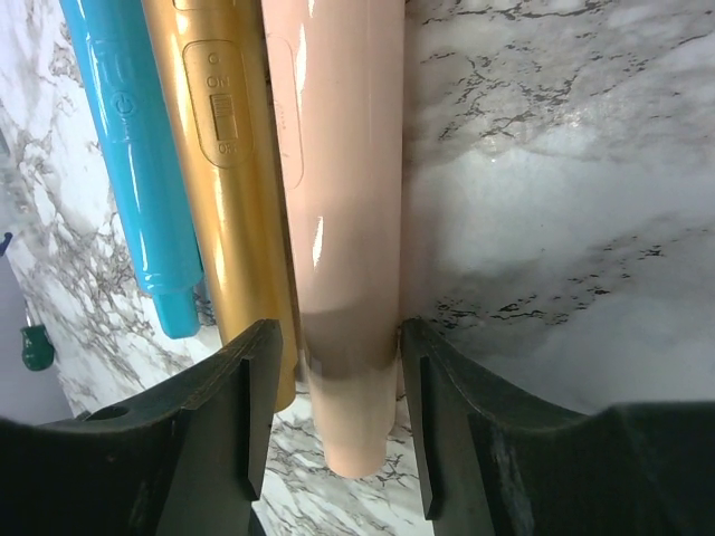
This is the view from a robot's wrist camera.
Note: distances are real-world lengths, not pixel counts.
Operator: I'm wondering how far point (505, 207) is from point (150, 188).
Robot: 145 mm
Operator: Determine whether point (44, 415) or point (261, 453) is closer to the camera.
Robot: point (261, 453)
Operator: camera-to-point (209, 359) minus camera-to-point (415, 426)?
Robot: -21 mm
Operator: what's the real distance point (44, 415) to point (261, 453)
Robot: 741 mm
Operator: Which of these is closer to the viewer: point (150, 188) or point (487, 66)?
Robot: point (487, 66)
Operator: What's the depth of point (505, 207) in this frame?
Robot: 118 mm
